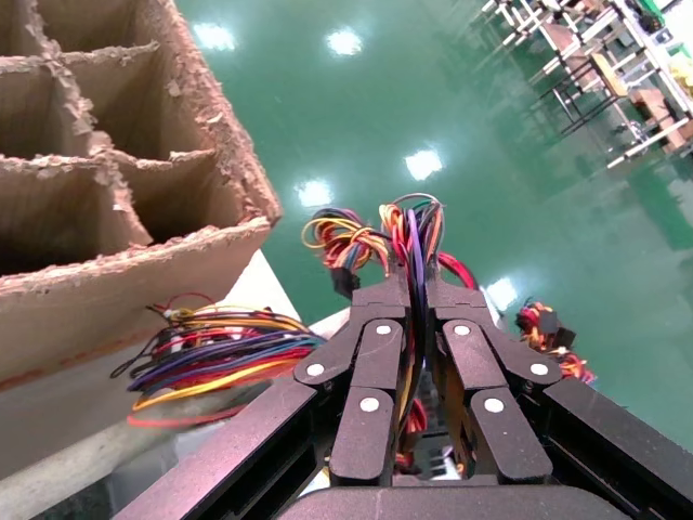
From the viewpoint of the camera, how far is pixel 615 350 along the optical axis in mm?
2721

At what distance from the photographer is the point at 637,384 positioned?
2.69m

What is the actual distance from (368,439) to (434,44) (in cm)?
347.2

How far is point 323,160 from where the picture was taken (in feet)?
7.08

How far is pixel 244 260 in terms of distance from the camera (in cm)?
42.7

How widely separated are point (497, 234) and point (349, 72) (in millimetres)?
1201

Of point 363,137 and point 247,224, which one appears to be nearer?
point 247,224

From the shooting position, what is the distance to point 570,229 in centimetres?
305.4

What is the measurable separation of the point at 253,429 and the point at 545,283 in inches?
111.03

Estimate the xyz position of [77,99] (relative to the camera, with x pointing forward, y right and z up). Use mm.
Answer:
(364, -199, 119)

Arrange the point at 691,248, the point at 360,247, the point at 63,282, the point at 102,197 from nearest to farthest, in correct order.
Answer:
1. the point at 63,282
2. the point at 102,197
3. the point at 360,247
4. the point at 691,248

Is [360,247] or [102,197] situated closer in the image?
[102,197]

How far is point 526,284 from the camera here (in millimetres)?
2556

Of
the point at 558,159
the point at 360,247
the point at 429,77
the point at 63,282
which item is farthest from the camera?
the point at 558,159

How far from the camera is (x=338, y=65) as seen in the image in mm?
2501

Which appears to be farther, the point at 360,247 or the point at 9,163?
the point at 360,247

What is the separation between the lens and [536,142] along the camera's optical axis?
334.0cm

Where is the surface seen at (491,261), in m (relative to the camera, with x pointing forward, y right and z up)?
(2.484, 0.776, -0.008)

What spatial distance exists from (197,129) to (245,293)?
0.26 meters

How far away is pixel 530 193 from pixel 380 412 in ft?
10.40

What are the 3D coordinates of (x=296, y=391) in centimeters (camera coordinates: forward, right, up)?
(9.6, -1.0, -2.7)

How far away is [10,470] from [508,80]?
148.69 inches

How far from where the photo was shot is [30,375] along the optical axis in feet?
1.49
